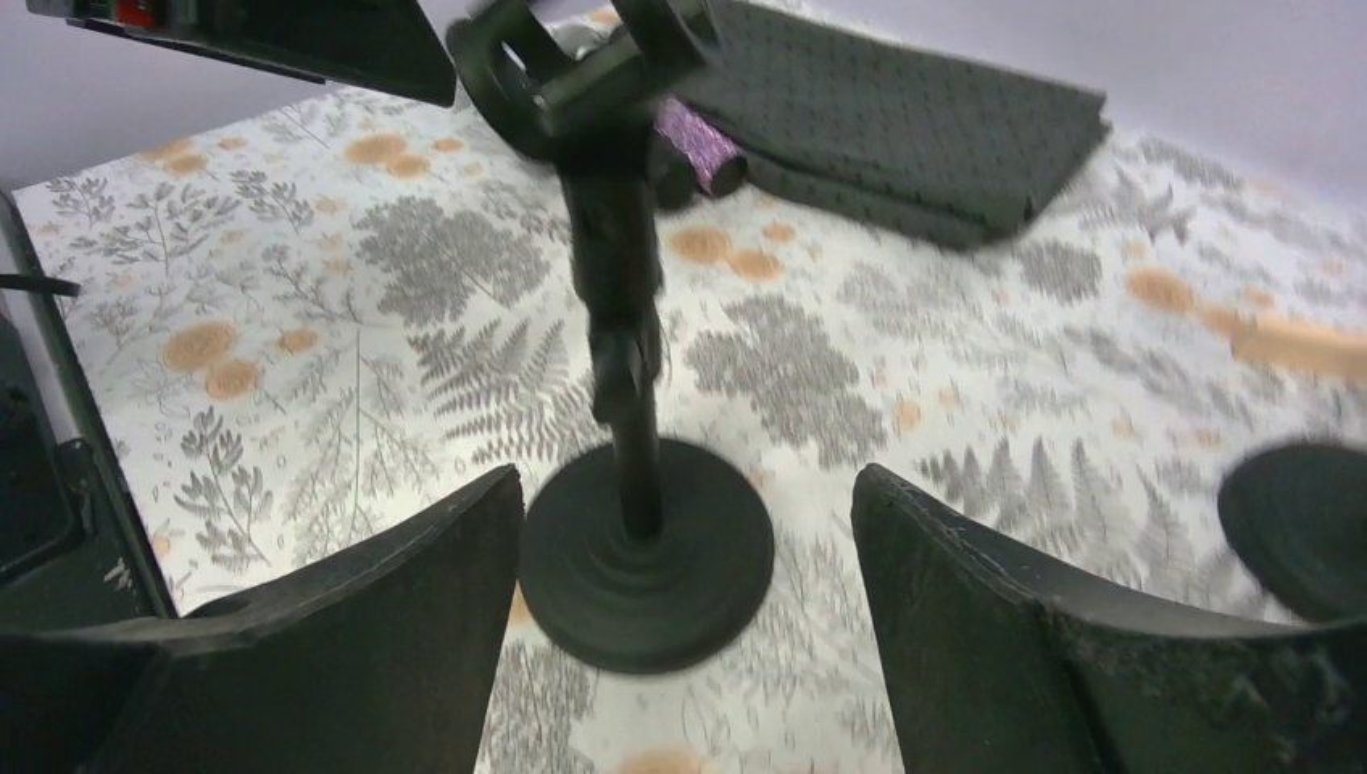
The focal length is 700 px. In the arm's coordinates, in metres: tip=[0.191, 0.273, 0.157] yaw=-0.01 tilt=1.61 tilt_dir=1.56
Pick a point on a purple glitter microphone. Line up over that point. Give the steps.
Purple glitter microphone: pixel (714, 153)
Going straight down, the gripper lands at: (701, 717)
Offset right in the image ≈ 0.014 m
Offset up in the image ≈ 0.349 m
Image right, in the arm's axes = (cos(yaw), sin(yaw)) = (cos(-0.01), sin(-0.01)) = (1.000, -0.010)
Image up, in the arm's axes = (-sin(yaw), cos(yaw)) = (0.010, 1.000)
Move = offset right × image right + offset up × image up = 0.014 × (1.000, -0.010) + 0.349 × (0.010, 1.000) = (0.017, 0.349) m
Goal = tip + move = (0.191, 0.273) + (0.017, 0.349) = (0.208, 0.622) m
Distance to move = √(0.017² + 0.349²) = 0.349 m
Lined up already (within 0.02 m)? 0.349 ≥ 0.02, so no
